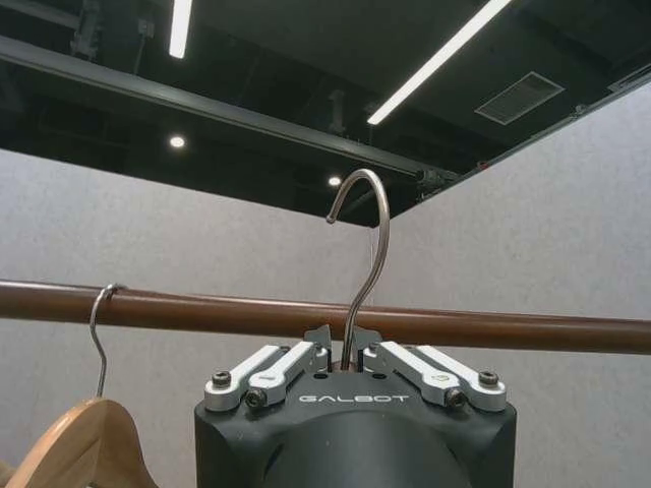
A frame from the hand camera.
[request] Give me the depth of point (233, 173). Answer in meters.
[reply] Approximately 3.37 m.
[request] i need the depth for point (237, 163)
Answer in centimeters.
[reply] I'd estimate 338 cm.
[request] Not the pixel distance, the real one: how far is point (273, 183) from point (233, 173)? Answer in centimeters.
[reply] My estimate is 37 cm.
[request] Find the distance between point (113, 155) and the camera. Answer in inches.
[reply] Roughly 122 in.
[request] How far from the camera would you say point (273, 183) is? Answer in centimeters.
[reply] It's roughly 355 cm from the lens.
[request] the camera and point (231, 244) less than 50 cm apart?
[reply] no
